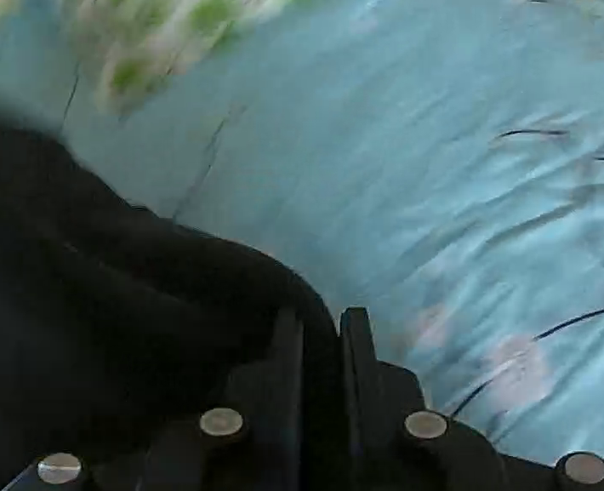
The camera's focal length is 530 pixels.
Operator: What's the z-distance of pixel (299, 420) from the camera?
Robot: approximately 4 inches
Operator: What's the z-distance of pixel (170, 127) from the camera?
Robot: approximately 11 inches
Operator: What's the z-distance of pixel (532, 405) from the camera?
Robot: approximately 6 inches
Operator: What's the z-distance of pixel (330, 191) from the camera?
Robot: approximately 9 inches
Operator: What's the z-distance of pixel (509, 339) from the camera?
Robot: approximately 7 inches
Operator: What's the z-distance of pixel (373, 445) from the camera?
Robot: approximately 3 inches
